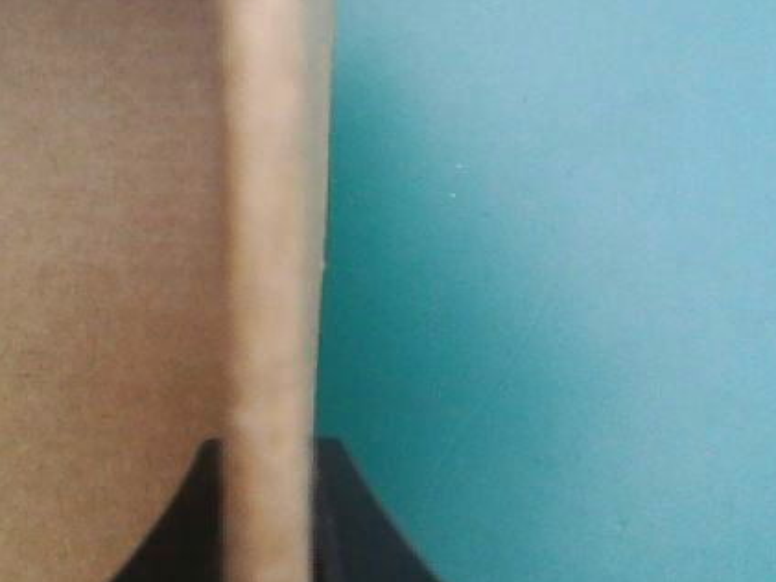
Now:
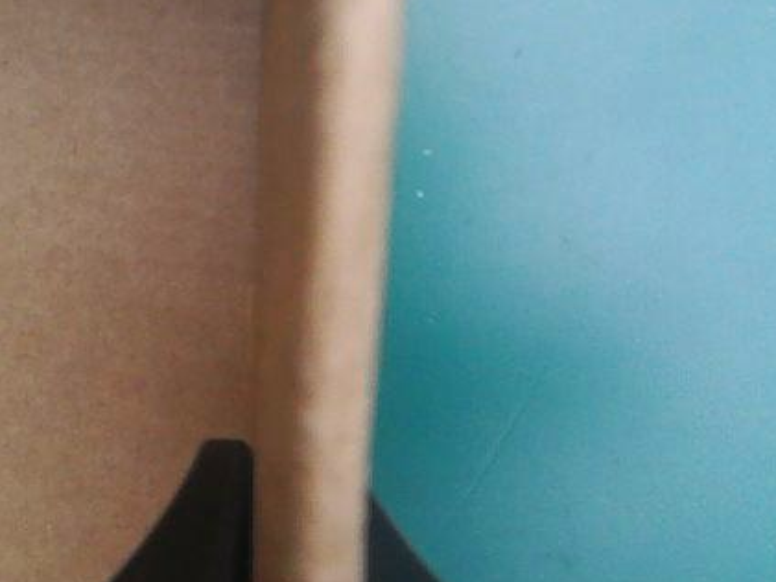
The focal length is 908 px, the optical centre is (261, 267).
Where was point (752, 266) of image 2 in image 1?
[689, 251]
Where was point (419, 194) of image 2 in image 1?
[456, 195]
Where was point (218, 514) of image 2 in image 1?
on the gripper
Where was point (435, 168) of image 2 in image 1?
[468, 178]
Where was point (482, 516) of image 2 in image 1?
[495, 428]
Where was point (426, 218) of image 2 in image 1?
[461, 212]
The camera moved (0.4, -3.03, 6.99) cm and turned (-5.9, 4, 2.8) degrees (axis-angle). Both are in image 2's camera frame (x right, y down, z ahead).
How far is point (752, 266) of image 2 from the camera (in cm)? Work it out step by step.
Same point in image 1: (689, 251)
Lens distortion: small
Without the rotation = (689, 251) rotated by (5.9, -4, -2.8) degrees = (613, 140)
Shift in x = 613 − 752 = -139 px
Pixels from centre = 613 − 261 = 352 px
Depth = (focal length × move right − pixels from centre × move ahead) / shift = (908 × 0.4 − 352 × 6.99) / (-139) = (363.2 − 2460.48) / (-139) = -2097.28 / (-139) = 15.1 cm
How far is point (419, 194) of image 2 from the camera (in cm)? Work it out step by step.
Same point in image 1: (456, 195)
Lens distortion: small
Without the rotation = (456, 195) rotated by (5.9, -4, -2.8) degrees = (387, 93)
Shift in y = 93 − 194 = -101 px
Pixels from centre = 93 − 267 = -174 px
Depth = (focal length × move down − pixels from centre × move ahead) / shift = (908 × (-3.03) − (-174) × 6.99) / (-101) = (-2751.24 − (-1216.26)) / (-101) = -1534.98 / (-101) = 15.2 cm
